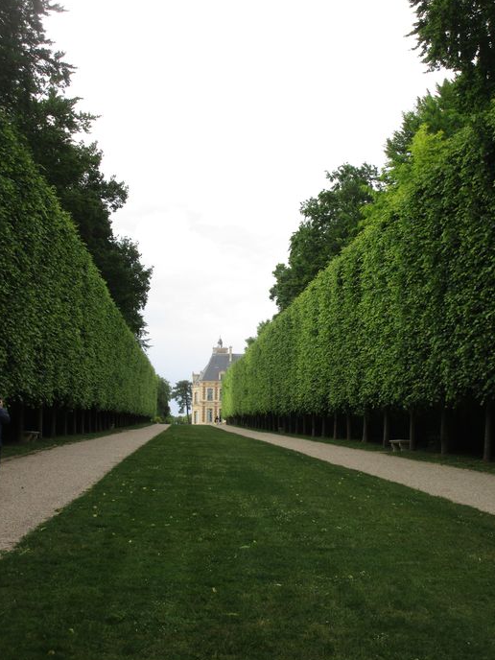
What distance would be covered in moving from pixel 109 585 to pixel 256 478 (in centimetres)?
741

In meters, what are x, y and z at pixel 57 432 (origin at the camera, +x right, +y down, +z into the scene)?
(-10.20, 5.48, 31.61)

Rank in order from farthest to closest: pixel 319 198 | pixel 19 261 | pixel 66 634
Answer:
pixel 319 198 → pixel 19 261 → pixel 66 634

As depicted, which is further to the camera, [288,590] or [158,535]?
[158,535]

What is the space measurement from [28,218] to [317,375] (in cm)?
1744

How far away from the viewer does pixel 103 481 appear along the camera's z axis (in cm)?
1145

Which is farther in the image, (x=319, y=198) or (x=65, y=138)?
(x=319, y=198)

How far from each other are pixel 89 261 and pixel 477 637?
27664mm

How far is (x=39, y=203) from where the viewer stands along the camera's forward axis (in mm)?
20232

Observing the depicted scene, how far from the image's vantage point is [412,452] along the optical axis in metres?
20.5

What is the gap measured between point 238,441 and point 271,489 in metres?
16.3

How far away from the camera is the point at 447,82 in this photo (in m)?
35.4

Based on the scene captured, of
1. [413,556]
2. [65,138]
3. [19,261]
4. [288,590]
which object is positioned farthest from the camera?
[65,138]

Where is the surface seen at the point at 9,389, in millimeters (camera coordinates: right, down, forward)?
(-7028, 1768, 17394)

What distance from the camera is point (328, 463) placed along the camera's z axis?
1624 cm

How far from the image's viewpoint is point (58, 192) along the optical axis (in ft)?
117

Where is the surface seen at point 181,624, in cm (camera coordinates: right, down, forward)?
(-48, 213, 428)

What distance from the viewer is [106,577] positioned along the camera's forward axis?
5310 mm

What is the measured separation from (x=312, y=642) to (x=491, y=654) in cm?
118

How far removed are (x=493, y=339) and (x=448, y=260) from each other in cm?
335

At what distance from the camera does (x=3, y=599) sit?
15.2 feet

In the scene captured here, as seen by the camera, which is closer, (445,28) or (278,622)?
(278,622)

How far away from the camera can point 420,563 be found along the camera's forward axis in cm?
600
